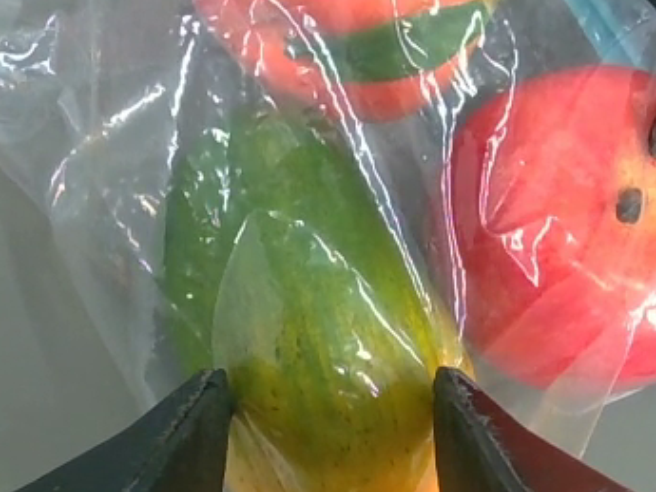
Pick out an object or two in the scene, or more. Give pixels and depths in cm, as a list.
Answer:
- green-and-orange fruit [314,350]: 14.5 cm

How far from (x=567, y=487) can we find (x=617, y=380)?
0.09m

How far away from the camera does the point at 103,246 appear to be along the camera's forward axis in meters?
0.18

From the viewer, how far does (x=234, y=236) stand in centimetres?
15.5

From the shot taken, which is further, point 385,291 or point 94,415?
point 94,415

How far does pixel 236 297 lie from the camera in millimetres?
153

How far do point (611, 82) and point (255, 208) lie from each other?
0.273 feet

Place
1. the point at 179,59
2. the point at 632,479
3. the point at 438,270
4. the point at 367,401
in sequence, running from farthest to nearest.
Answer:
the point at 632,479, the point at 179,59, the point at 438,270, the point at 367,401

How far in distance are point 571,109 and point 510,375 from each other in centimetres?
6.1

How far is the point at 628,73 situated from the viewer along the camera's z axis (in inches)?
6.60

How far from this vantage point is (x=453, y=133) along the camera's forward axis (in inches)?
6.78

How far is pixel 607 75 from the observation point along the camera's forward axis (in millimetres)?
167

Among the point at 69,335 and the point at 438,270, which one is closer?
the point at 438,270

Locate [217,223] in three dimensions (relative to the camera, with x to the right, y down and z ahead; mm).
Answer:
(-23, -5, 157)

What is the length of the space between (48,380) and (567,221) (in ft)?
0.43

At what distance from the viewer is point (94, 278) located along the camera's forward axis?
187 mm

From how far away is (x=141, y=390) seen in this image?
0.603ft

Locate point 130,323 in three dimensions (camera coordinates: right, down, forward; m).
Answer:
(-0.048, 0.019, 0.181)
